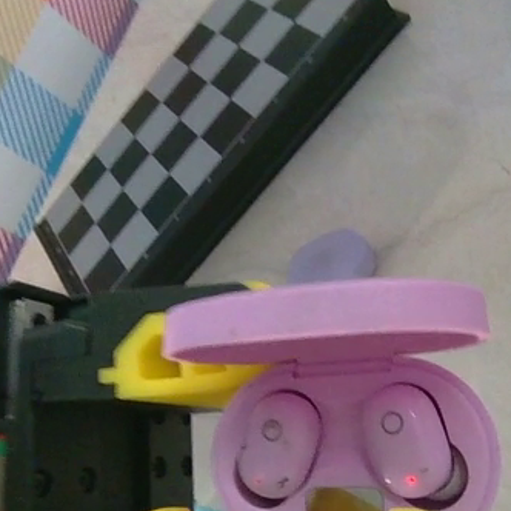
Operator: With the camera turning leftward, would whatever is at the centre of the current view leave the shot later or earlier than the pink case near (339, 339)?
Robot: Later
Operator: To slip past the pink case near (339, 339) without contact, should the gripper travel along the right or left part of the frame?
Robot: Left
